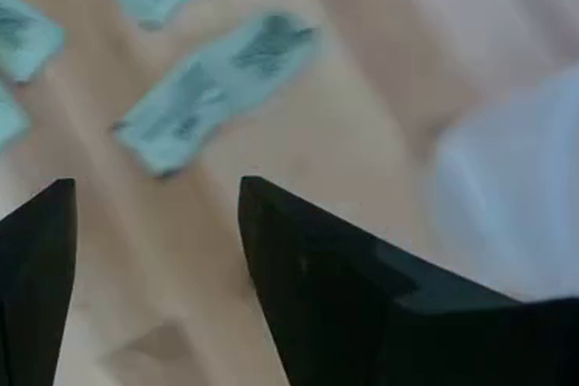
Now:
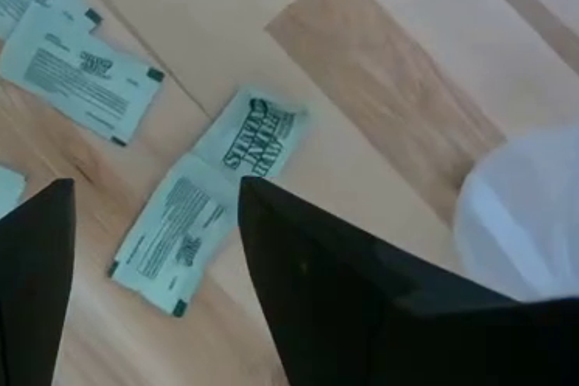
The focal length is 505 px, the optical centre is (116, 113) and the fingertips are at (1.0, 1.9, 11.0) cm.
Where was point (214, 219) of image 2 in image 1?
[216, 102]
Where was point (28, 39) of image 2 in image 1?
out of view
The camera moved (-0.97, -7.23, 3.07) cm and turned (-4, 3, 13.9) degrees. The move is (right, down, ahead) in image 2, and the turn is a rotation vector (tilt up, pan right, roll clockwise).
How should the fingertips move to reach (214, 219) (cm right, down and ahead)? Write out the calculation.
Match in image 1: (216, 102)
Lens distortion: small
With the camera's turn undone = (216, 102) rotated by (4, -3, -13.9) degrees = (180, 47)
Disparity in y = 47 - 219 = -172 px
Pixels from centre = 47 - 113 = -66 px
Depth = (focal length × move down - pixels from centre × move ahead) / disparity = (505 × (-7.23) - (-66) × 3.07) / (-172) = (-3651.15 - (-202.62)) / (-172) = -3448.53 / (-172) = 20.0 cm
Right of the camera = (x - centre x) × depth / focal length = (214 - 116) × 20.0 / 505 = 3.9 cm
Down from the camera = (y - centre y) × depth / focal length = (219 - 113) × 20.0 / 505 = 4.2 cm
From the fingertips = (right, down, depth) - fingertips = (3.9, 4.2, 20.0) - (1.0, 1.9, 11.0) = (2.9, 2.3, 9.0) cm
Between the fingers? no
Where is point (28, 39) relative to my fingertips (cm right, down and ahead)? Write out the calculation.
Match in image 1: out of view, so can't triangulate
Estimated depth ≈ 20.5 cm
Right of the camera = (x - centre x) × depth / focal length = (28 - 116) × 20.5 / 505 = -3.6 cm
Down from the camera = (y - centre y) × depth / focal length = (39 - 113) × 20.5 / 505 = -3.0 cm
From the fingertips = (right, down, depth) - fingertips = (-3.6, -3.0, 20.5) - (1.0, 1.9, 11.0) = (-4.6, -4.9, 9.5) cm
Between the fingers? no
